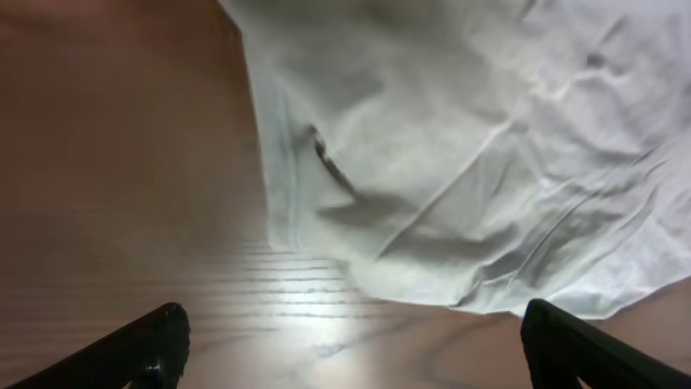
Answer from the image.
Am I, at my fingertips, closer than 30 cm to the cloth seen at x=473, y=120? (yes/no)
Answer: yes
